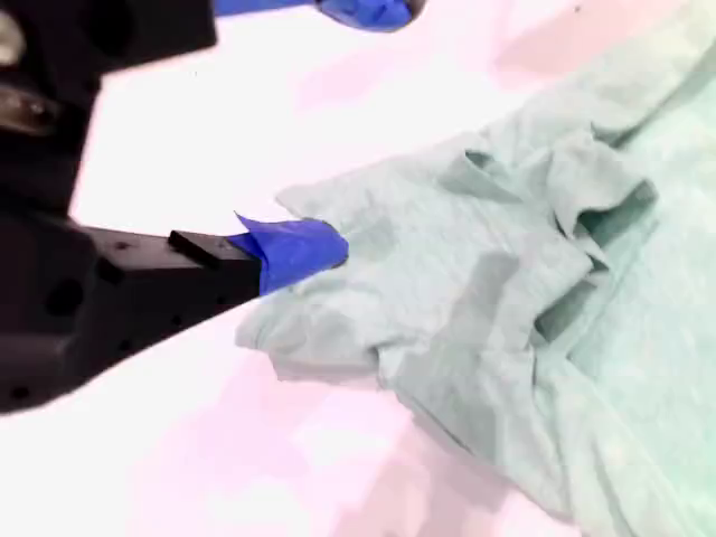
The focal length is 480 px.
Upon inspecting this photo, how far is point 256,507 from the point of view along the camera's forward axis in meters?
0.186

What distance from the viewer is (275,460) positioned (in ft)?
0.607
